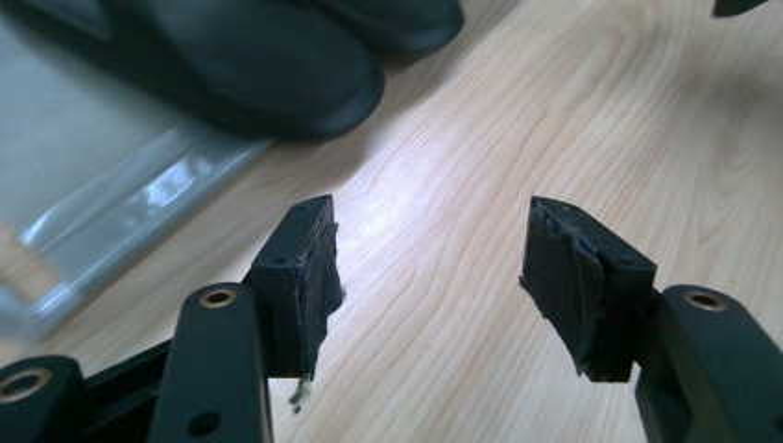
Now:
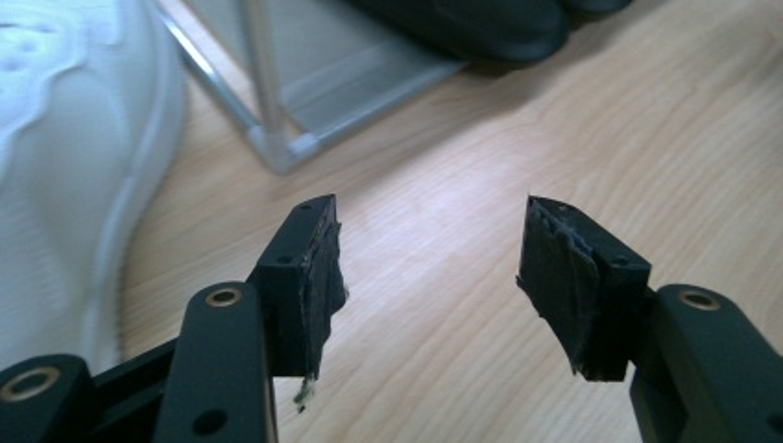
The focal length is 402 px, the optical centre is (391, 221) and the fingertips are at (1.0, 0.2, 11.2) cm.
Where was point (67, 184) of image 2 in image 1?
out of view
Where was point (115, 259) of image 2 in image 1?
out of view
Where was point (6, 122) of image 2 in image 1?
out of view
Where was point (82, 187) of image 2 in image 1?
out of view
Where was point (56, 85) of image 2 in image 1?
out of view
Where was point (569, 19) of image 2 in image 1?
[394, 59]
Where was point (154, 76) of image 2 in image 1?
out of view
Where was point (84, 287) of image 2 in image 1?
out of view
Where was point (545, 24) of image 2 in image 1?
[351, 82]
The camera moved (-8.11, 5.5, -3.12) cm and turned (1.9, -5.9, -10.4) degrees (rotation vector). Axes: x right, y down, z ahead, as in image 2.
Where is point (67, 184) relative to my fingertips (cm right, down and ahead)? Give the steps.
Match in image 1: out of view, so can't triangulate
Depth by eye ≈ 13.7 cm
Right of the camera ≈ -11.2 cm
Down from the camera ≈ -1.3 cm
From the fingertips = (right, down, depth) - fingertips = (-11.2, -1.3, 13.7) - (1.0, 0.2, 11.2) = (-12.2, -1.5, 2.5) cm
Between the fingers? no
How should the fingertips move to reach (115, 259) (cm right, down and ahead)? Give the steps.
Match in image 1: out of view, so can't triangulate
Depth by eye ≈ 16.2 cm
Right of the camera ≈ -11.3 cm
Down from the camera ≈ 1.5 cm
From the fingertips = (right, down, depth) - fingertips = (-11.3, 1.5, 16.2) - (1.0, 0.2, 11.2) = (-12.3, 1.3, 5.0) cm
Between the fingers? no
